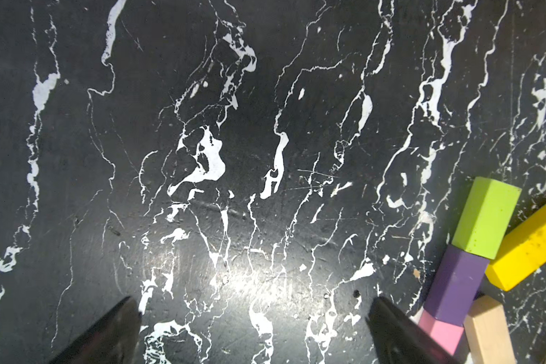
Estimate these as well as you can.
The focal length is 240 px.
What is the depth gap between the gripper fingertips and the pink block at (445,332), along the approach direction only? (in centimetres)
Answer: 7
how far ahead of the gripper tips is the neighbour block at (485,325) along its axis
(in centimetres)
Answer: 7
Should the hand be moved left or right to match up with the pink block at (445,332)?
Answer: right
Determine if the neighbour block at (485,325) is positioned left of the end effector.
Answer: No
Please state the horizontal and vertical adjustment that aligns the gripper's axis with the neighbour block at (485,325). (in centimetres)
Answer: 20 right and 12 down
